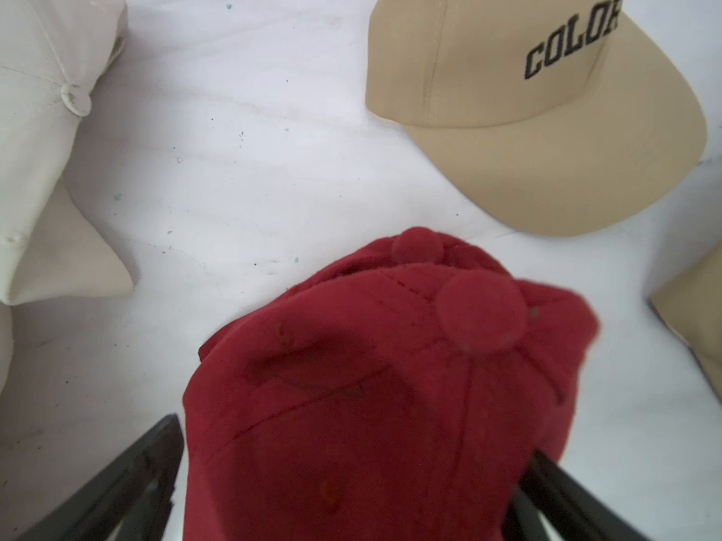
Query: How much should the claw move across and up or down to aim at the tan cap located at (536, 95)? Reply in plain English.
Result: The horizontal and vertical correction to target the tan cap located at (536, 95) is 4.7 in to the right and 3.5 in up.
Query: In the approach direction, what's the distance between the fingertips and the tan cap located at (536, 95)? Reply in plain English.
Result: Counting only the direction the gripper points, the tan cap located at (536, 95) is ahead of the jaw tips by 5.4 in.
